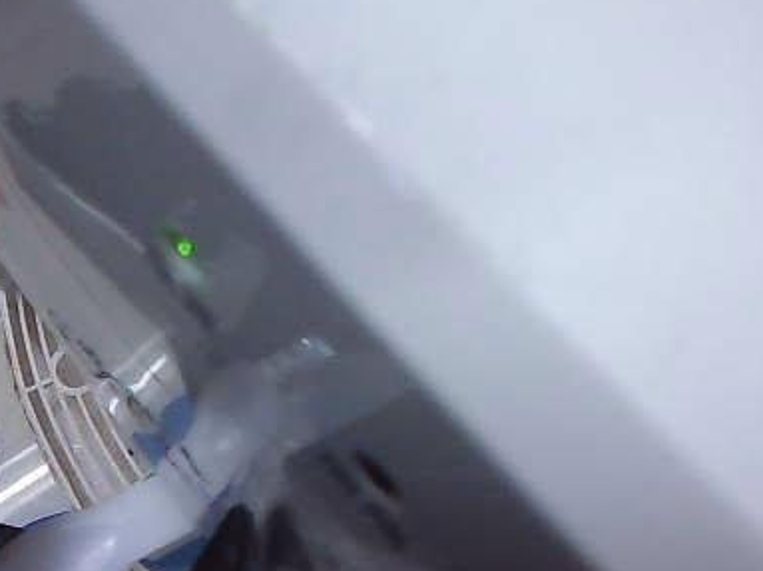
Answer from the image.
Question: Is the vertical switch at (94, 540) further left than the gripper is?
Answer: Yes.

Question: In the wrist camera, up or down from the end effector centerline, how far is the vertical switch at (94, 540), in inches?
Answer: 3.4 inches down.

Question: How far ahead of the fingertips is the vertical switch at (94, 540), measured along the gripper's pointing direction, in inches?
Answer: Roughly 2.3 inches.

